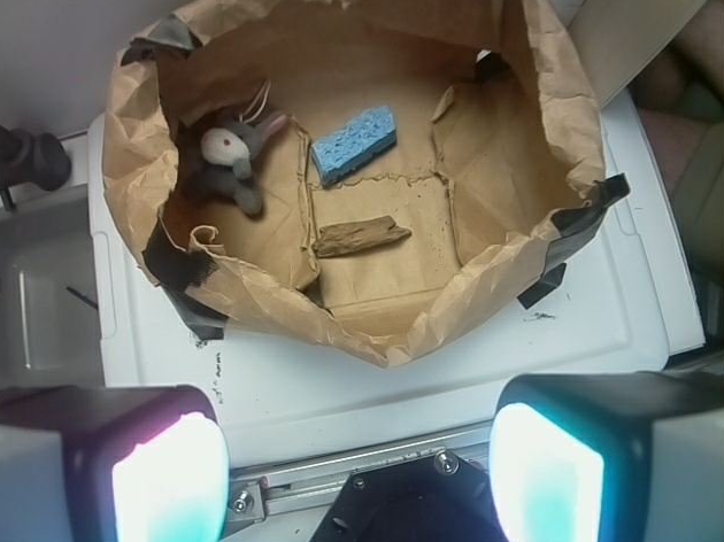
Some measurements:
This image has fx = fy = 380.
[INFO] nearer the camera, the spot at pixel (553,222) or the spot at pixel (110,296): the spot at pixel (553,222)
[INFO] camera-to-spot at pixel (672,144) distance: 0.418m
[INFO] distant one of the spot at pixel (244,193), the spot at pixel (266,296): the spot at pixel (244,193)
